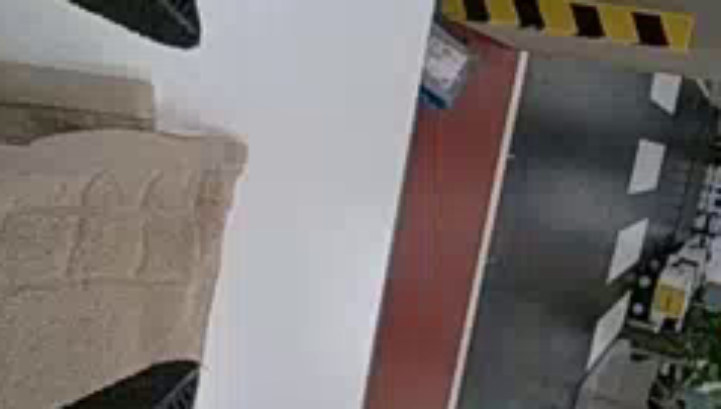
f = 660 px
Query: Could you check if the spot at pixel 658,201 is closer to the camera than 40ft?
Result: yes
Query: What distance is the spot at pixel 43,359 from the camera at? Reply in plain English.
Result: Looking through the camera, the spot at pixel 43,359 is about 1.0ft away.
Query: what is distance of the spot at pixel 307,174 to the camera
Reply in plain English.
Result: The distance between the lens and the spot at pixel 307,174 is 1.4ft.
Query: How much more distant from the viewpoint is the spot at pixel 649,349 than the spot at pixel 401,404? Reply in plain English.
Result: How much farther the spot at pixel 649,349 is than the spot at pixel 401,404 from the camera: 17.2ft.
